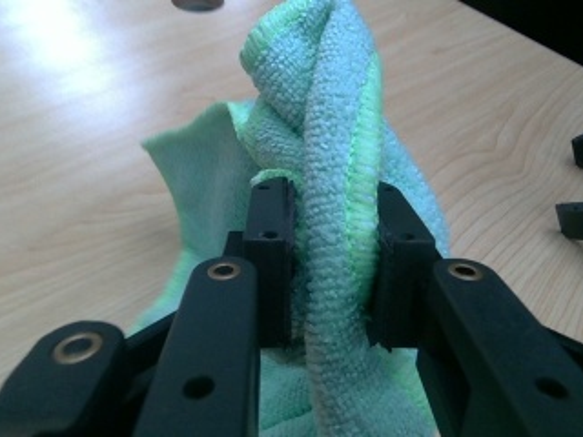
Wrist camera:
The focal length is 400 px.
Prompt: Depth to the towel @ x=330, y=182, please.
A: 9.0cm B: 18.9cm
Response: A

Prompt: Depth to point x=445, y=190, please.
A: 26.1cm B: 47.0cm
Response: A

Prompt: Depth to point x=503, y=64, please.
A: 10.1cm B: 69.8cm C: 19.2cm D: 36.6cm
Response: D

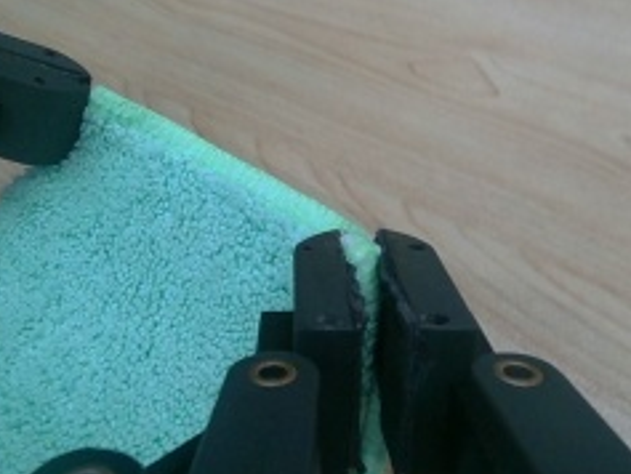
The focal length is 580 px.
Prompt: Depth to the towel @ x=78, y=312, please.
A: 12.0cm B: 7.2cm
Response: A

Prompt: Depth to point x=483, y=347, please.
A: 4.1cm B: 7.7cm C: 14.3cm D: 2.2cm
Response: B

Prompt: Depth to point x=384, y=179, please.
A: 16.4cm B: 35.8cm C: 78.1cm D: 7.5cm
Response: A

